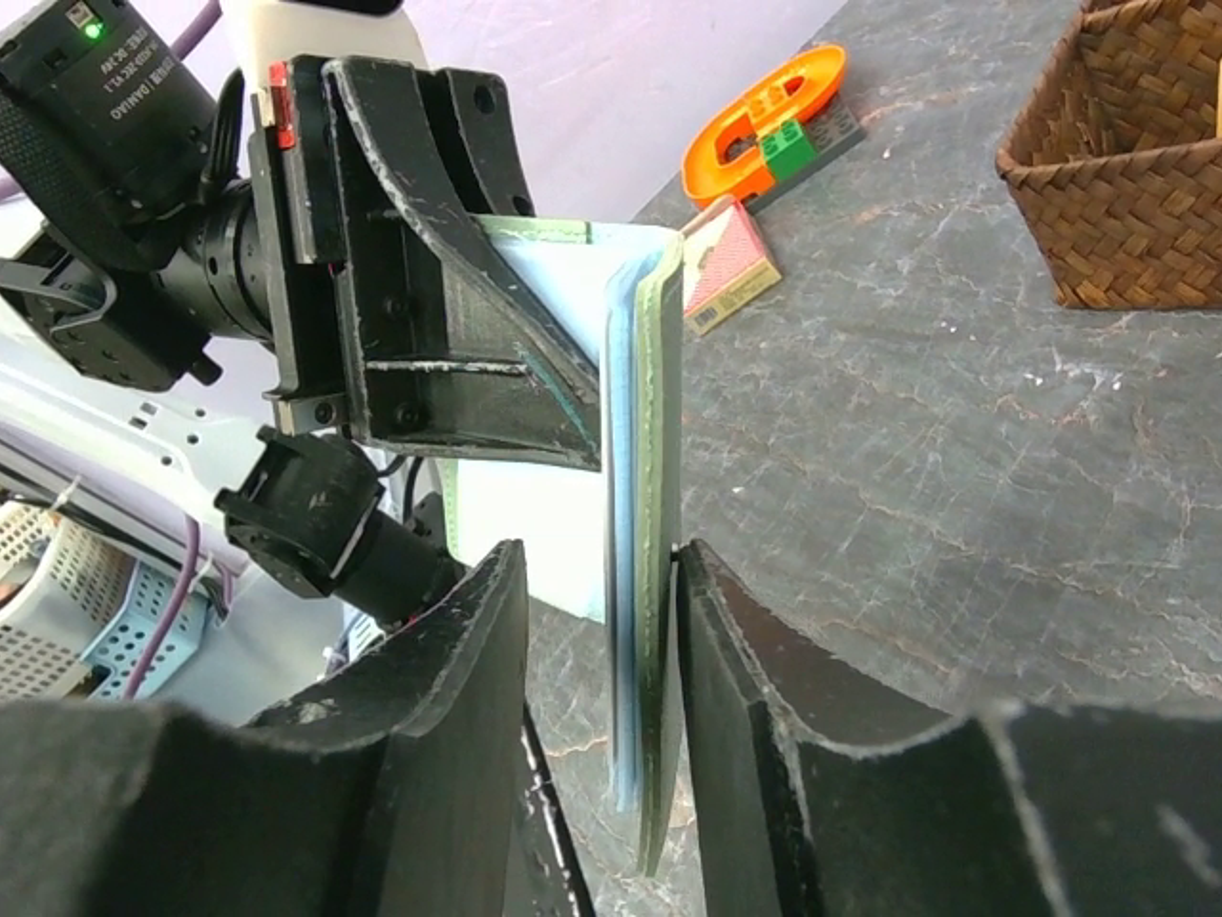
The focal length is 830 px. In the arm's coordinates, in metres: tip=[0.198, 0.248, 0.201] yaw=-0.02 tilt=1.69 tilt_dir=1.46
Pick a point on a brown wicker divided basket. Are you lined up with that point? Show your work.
Brown wicker divided basket: at (1179, 218)
Spot straight below the gripper: (992, 881)
Gap right in the picture ≈ 0.149 m
Gap up in the picture ≈ 0.172 m
Picture right, in the arm's axes = (cos(yaw), sin(yaw)) = (cos(-0.02), sin(-0.02)) = (1.000, -0.020)
Picture up, in the arm's axes = (-sin(yaw), cos(yaw)) = (0.020, 1.000)
Move = gap right × picture right + gap up × picture up = 0.149 × (1.000, -0.020) + 0.172 × (0.020, 1.000) = (0.152, 0.169) m
New position = tip + move = (0.198, 0.248) + (0.152, 0.169) = (0.350, 0.417) m
Length of the move = √(0.152² + 0.169²) = 0.227 m
Lined up (within 0.02 m)? 0.227 ≥ 0.02, so no
